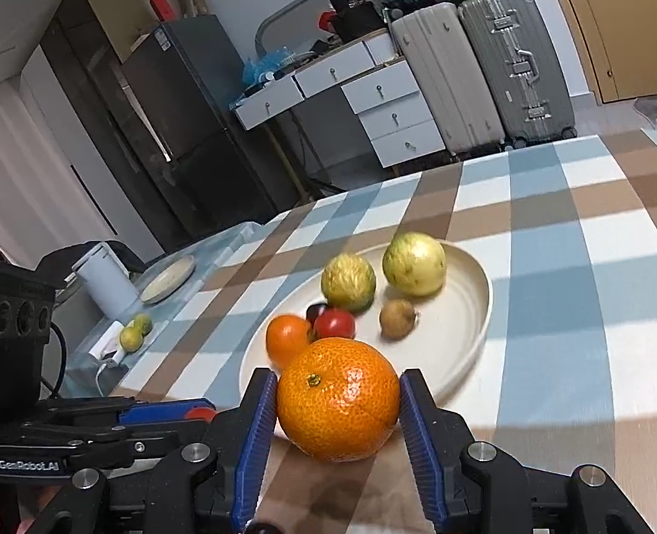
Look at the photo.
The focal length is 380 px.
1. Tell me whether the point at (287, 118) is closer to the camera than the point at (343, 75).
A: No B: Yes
A
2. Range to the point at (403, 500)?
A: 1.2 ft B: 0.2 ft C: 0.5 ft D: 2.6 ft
C
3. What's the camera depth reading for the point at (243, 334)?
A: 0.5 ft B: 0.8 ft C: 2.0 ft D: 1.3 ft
D
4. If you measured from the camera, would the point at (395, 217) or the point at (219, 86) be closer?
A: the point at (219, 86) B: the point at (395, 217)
B
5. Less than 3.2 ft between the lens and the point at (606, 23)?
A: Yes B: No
B
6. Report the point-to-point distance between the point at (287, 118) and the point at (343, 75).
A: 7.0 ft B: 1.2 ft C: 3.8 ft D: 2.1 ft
D
